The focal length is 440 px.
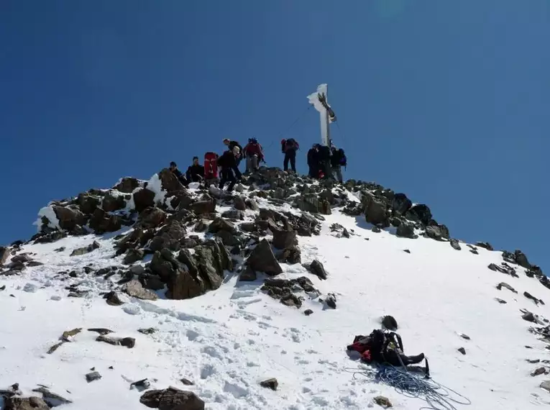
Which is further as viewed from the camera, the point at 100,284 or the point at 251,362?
the point at 100,284

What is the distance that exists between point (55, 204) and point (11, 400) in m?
12.1

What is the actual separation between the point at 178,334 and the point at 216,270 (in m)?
3.68

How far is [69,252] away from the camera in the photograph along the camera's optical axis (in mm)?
13352

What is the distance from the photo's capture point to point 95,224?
15344 mm

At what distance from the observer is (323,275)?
12547mm

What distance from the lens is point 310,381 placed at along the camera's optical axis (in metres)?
7.52

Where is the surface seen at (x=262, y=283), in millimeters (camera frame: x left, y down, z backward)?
(324, 2085, -11727)

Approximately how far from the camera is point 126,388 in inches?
247

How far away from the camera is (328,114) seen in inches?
1142

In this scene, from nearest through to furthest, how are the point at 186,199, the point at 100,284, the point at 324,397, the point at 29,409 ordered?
the point at 29,409 → the point at 324,397 → the point at 100,284 → the point at 186,199

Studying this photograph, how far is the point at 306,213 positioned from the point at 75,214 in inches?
340

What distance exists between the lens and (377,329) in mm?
9148

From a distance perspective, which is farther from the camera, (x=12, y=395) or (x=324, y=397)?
(x=324, y=397)

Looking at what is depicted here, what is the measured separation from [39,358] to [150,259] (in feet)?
18.7

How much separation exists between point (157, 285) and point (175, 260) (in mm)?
859

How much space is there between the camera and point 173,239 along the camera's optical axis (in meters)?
12.8

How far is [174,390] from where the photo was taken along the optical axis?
6.20 m

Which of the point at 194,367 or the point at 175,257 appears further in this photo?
the point at 175,257

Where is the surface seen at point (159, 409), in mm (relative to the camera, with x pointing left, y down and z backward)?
(1557, 2751, -5957)

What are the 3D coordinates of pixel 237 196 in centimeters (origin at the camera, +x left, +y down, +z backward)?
(140, -31, -1659)

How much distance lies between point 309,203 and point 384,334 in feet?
34.1

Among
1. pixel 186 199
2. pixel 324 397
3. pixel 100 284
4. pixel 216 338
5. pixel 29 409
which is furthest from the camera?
pixel 186 199
